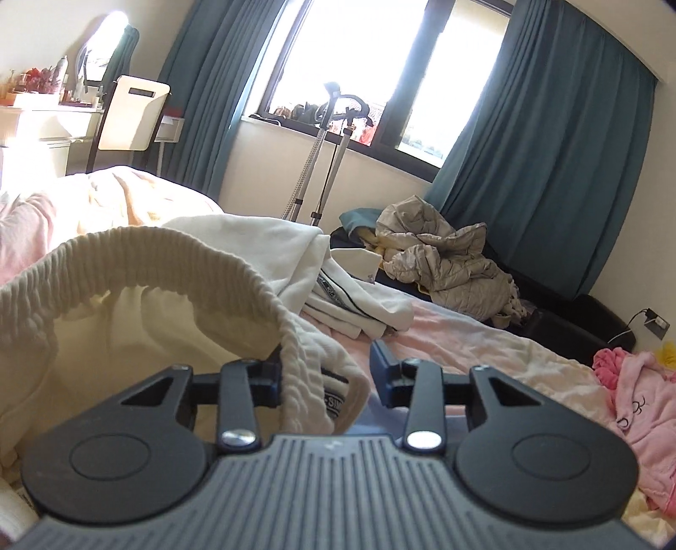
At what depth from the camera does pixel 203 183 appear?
1691 mm

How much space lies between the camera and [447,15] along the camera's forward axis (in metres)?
1.332

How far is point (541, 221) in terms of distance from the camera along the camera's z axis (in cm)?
143.3

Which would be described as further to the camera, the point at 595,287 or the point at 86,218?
the point at 595,287

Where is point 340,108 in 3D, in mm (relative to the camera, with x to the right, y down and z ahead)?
(42, -725, 1262)

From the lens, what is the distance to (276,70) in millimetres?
1655

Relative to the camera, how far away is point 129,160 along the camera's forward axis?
1.606 m

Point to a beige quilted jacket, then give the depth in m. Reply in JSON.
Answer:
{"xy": [448, 258], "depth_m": 1.197}

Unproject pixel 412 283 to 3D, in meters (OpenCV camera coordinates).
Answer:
(0.307, 0.041, 1.174)

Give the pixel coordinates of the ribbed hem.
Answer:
[148,262]

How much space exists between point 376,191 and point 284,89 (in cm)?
92.1

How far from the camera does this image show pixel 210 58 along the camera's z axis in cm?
146.7

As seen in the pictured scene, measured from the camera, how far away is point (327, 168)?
160.0cm

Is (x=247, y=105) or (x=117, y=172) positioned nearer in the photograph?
(x=117, y=172)

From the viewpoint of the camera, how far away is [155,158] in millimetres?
1576

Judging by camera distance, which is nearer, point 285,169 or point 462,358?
point 462,358

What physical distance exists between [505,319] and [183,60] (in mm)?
2262

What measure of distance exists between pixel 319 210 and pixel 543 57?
154.4 cm

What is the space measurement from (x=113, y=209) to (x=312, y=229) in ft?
1.161
